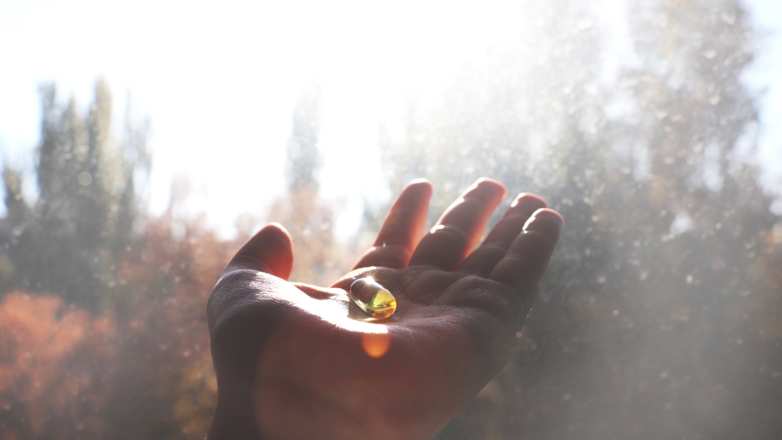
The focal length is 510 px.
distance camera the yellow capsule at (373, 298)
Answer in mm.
219 millimetres, roughly.
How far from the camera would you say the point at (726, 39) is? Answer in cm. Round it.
31 centimetres from the camera.
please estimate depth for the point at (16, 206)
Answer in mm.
About 322 millimetres.
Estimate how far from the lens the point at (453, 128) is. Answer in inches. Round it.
13 inches from the camera.
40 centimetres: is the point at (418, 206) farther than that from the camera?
no
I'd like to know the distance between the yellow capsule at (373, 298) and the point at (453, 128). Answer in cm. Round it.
Straight line: 15 centimetres.
